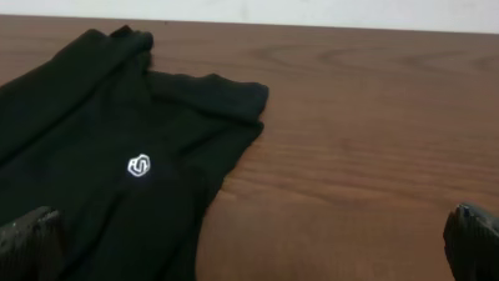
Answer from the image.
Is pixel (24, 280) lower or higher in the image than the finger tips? Lower.
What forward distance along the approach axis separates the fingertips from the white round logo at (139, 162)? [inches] 7in.
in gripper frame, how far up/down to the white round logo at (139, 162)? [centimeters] Down: 12cm.
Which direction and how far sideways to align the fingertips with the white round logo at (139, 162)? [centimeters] Left: 9cm.
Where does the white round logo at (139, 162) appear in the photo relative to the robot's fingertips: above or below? Above.
